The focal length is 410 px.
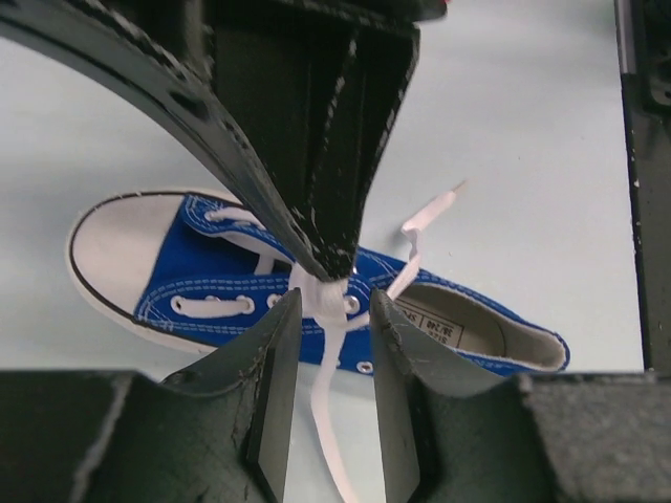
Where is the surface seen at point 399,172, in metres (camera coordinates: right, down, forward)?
(0.042, -0.057, 0.283)

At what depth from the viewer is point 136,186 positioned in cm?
26.1

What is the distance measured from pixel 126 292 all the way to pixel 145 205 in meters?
0.05

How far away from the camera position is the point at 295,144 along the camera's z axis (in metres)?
0.11

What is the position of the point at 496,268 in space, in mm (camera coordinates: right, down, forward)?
(105, 9, 271)

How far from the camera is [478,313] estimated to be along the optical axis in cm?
23.2

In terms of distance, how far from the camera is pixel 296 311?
0.13 m

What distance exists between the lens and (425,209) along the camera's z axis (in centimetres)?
27.8

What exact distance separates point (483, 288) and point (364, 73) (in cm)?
18.8

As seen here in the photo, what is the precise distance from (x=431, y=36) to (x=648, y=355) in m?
0.28

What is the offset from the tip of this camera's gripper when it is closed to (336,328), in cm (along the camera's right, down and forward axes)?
(0.1, 1.5, 3.2)

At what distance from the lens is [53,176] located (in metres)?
0.26

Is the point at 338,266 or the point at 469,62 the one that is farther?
the point at 469,62

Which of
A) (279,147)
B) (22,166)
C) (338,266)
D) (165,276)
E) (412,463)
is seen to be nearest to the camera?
(412,463)

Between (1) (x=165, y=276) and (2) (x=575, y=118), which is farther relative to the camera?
(2) (x=575, y=118)

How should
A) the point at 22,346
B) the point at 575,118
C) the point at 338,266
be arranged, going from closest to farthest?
the point at 338,266, the point at 22,346, the point at 575,118

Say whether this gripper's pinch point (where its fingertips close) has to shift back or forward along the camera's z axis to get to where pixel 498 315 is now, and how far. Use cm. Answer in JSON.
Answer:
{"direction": "forward", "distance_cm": 4.3}

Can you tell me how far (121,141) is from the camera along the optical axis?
10.53 inches

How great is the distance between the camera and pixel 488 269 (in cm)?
27.0

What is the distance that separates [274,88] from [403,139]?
203 millimetres

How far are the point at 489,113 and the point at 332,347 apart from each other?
219 mm

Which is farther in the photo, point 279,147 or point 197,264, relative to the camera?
point 197,264

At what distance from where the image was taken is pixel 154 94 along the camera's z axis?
0.293ft

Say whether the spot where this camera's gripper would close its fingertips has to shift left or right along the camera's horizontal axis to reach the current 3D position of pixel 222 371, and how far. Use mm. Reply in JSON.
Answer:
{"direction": "left", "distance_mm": 21}

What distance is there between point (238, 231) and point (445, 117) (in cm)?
18.3

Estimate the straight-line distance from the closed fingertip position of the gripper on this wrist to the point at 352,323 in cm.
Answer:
4.0

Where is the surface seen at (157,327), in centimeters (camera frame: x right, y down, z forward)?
(-9.3, 3.7, 20.9)
